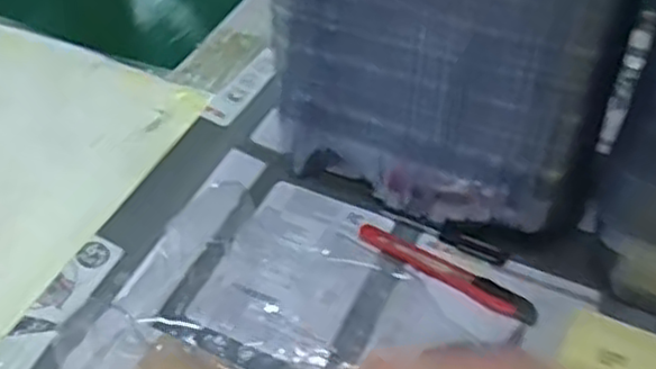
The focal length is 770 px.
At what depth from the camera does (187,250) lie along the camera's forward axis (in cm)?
49.9

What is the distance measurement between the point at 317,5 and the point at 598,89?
0.16m

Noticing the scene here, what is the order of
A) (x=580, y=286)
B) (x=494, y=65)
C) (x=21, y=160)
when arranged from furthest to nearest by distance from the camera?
(x=21, y=160) → (x=580, y=286) → (x=494, y=65)

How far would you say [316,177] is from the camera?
553 millimetres

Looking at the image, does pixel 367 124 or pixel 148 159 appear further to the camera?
pixel 148 159

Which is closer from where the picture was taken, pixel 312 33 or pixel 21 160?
pixel 312 33

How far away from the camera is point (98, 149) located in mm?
563

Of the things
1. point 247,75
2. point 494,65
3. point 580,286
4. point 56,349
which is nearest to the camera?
point 494,65

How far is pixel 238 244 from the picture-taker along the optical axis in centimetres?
50.5

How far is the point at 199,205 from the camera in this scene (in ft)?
1.73

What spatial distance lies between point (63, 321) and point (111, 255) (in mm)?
53

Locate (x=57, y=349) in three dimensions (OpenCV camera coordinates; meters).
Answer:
(-0.157, 0.096, 0.447)

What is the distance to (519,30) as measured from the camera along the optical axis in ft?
1.26

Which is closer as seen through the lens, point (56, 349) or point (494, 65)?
point (494, 65)

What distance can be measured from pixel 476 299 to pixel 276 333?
12.6 cm

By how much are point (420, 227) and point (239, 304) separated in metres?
0.14

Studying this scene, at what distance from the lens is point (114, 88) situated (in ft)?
1.98

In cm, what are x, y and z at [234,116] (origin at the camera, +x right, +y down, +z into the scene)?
(-7.2, -5.2, 59.0)

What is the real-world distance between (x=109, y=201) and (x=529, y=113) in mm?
285

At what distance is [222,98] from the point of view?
23.62 inches

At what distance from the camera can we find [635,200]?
0.43 meters

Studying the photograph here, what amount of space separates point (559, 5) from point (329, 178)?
232 millimetres

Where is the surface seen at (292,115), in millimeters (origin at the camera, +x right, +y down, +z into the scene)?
(-24, -47, 520)
